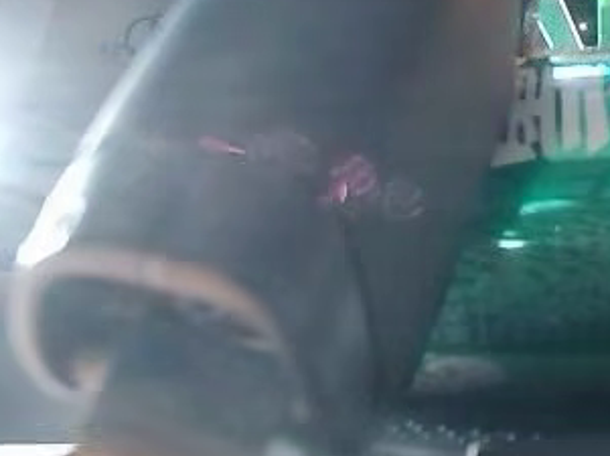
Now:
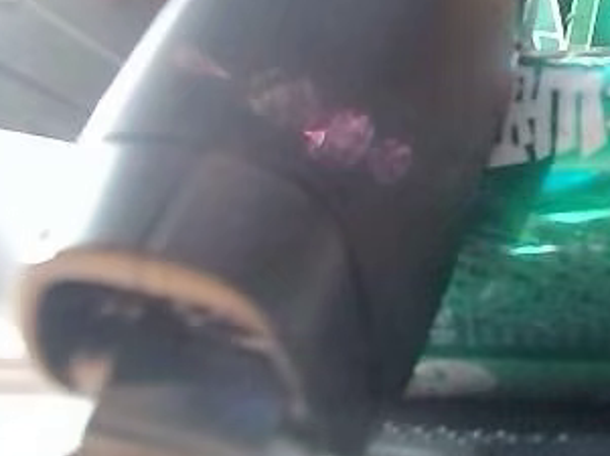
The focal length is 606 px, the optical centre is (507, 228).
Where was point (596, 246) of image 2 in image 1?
moved
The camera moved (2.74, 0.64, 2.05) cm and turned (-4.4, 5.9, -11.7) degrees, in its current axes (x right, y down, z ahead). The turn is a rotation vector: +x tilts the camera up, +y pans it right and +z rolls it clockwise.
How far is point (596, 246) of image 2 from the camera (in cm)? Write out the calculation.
Same point in image 1: it moved, so can't triangulate
Depth by eye ≈ 7.3 cm
